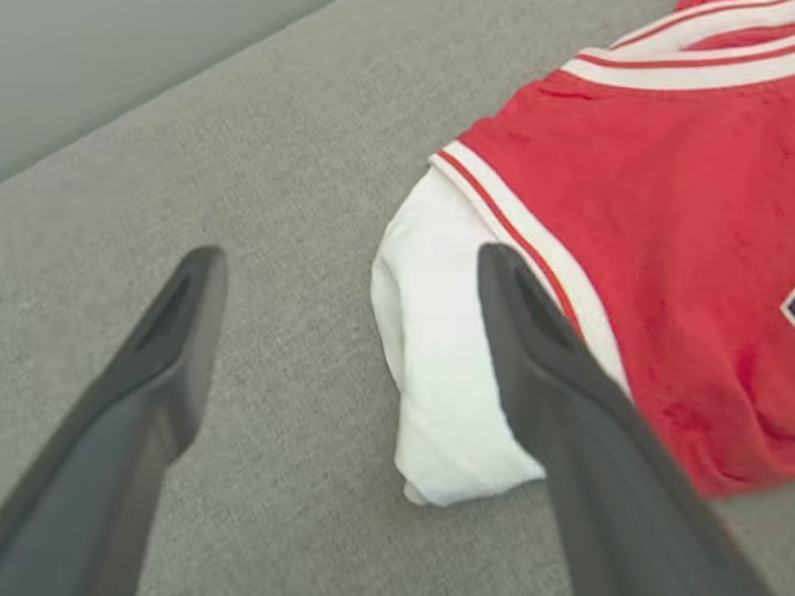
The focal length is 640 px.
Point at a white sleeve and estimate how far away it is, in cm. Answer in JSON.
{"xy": [463, 461], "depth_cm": 20.6}
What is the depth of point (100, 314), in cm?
27.6
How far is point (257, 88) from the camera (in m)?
0.340
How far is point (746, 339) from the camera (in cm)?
20.7
